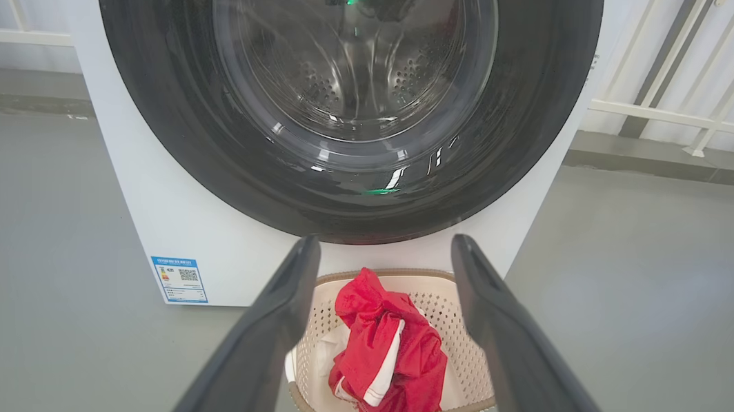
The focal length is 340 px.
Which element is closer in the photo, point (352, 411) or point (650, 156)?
point (352, 411)

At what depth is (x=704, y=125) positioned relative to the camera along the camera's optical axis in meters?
1.27

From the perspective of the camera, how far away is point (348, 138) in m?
0.44

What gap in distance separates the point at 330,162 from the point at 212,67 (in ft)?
0.56

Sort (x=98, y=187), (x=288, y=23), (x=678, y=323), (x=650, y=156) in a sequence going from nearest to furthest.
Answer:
(x=288, y=23), (x=678, y=323), (x=98, y=187), (x=650, y=156)

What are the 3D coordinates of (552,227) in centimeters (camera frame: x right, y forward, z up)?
(51.7, 90.8, -6.0)

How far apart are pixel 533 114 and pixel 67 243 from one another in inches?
34.78

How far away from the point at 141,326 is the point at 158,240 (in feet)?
0.58

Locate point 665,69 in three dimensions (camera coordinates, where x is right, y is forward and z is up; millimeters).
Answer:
(1172, 1196, 534)

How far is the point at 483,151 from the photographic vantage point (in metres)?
0.39

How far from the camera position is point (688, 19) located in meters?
1.11

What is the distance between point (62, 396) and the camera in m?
0.47

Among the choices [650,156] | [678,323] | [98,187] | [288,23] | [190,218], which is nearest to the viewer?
[288,23]

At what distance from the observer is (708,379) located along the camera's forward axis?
1.829 ft

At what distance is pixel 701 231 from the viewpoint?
946 mm

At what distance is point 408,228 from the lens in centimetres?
44.1

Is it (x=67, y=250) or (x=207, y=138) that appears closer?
(x=207, y=138)

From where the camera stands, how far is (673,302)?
707 mm

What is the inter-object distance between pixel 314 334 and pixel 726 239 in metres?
1.23

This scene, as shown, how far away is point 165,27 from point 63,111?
110.8 centimetres

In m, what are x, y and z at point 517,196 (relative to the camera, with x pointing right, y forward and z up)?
(0.216, 0.470, 0.014)

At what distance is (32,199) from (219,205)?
0.66 m

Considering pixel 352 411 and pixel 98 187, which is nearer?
pixel 352 411
